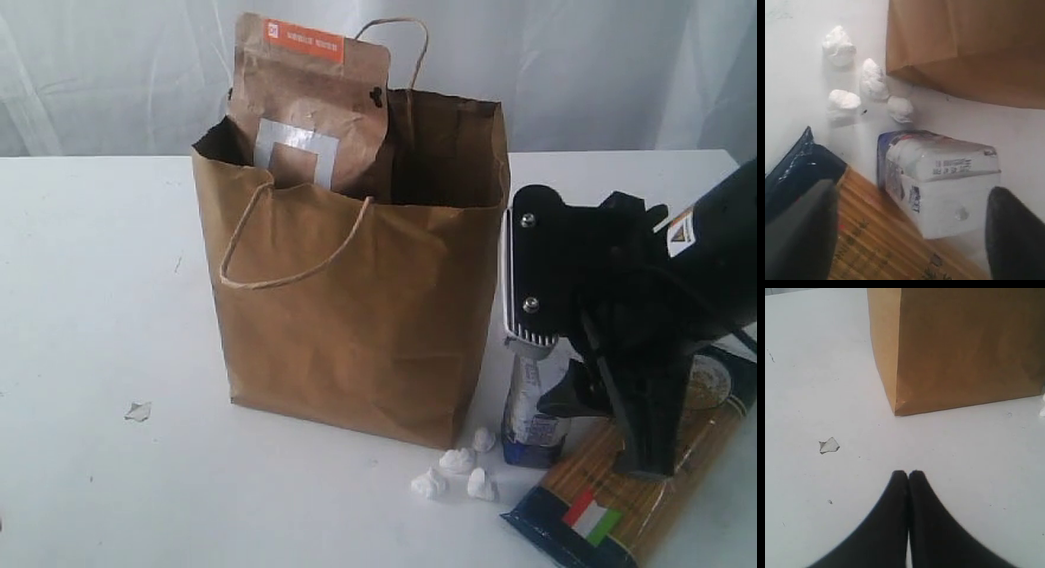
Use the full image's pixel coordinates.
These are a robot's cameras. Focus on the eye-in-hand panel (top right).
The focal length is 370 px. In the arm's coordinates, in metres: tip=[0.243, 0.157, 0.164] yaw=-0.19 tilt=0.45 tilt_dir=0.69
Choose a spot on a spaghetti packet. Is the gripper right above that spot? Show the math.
Spaghetti packet: pixel (894, 264)
Spot straight below the gripper: (849, 152)
Offset right in the picture ≈ 0.028 m
Offset up in the picture ≈ -0.074 m
Picture right, in the arm's axes = (cos(yaw), sin(yaw)) = (cos(-0.19), sin(-0.19)) = (0.982, -0.189)
Picture up, in the arm's axes = (-sin(yaw), cos(yaw)) = (0.189, 0.982)
Move = offset right × picture right + offset up × picture up = 0.028 × (0.982, -0.189) + (-0.074) × (0.189, 0.982) = (0.014, -0.078) m
New position = tip + move = (0.243, 0.157) + (0.014, -0.078) = (0.257, 0.079) m
Distance to move = √(0.014² + (-0.078)²) = 0.079 m
Lined up (within 0.02 m)? 0.079 ≥ 0.02, so no
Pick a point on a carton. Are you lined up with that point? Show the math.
Carton: pixel (938, 181)
Spot straight below the gripper: (849, 152)
Offset right in the picture ≈ 0.025 m
Offset up in the picture ≈ 0.000 m
Picture right, in the arm's axes = (cos(yaw), sin(yaw)) = (cos(-0.19), sin(-0.19)) = (0.982, -0.189)
Picture up, in the arm's axes = (-sin(yaw), cos(yaw)) = (0.189, 0.982)
Move = offset right × picture right + offset up × picture up = 0.025 × (0.982, -0.189) + 0.000 × (0.189, 0.982) = (0.025, -0.005) m
New position = tip + move = (0.243, 0.157) + (0.025, -0.005) = (0.268, 0.152) m
Distance to move = √(0.025² + (-0.005)²) = 0.025 m
Lined up (within 0.02 m)? 0.025 ≥ 0.02, so no
